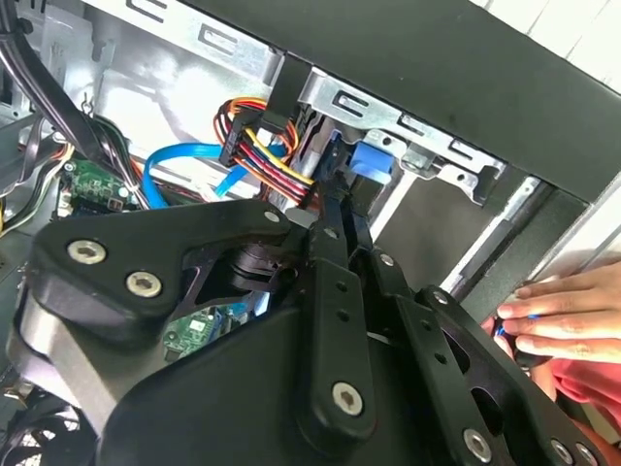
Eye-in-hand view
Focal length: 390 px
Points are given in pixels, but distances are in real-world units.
What's the spatial distance between the spot at pixel [89, 315] and the spot at pixel [544, 216]?

16 cm

Could you check if the spot at pixel [473, 437] is closer to the camera than 3 cm?

No

Which is closer: the spot at pixel [544, 216], the spot at pixel [491, 389]?

The spot at pixel [491, 389]

For this photo, is the spot at pixel [89, 315] or the spot at pixel [198, 97] closer to the camera?

The spot at pixel [89, 315]

For the spot at pixel [105, 162] and the spot at pixel [517, 235], which is farther from the camera?

The spot at pixel [105, 162]

